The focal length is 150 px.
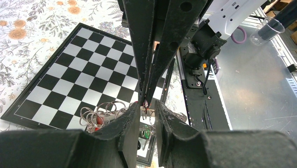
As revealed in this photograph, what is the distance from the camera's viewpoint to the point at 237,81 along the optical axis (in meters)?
0.525

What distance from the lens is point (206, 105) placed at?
445 millimetres

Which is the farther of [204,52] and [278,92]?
[278,92]

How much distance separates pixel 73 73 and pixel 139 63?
30.3 cm

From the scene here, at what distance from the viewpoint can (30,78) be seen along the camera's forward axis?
363 mm

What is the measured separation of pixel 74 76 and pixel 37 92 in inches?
3.37

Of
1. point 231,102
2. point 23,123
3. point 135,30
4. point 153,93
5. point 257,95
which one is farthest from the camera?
point 257,95

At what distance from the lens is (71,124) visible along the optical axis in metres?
0.320

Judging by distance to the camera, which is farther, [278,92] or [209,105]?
[278,92]

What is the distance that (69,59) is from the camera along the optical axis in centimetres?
39.2

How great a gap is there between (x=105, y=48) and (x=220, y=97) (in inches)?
14.99

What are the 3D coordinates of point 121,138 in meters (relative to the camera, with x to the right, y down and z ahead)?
(-0.012, 0.022, 0.062)

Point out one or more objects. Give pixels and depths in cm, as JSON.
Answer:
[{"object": "chessboard", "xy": [70, 70], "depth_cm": 37.7}]

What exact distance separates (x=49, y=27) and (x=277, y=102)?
0.792 meters

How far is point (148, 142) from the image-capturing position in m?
0.343

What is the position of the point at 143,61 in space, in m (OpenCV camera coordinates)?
(-0.005, -0.021, 0.130)

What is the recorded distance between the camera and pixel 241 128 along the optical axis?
17.22 inches

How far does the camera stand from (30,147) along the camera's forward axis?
3.1cm
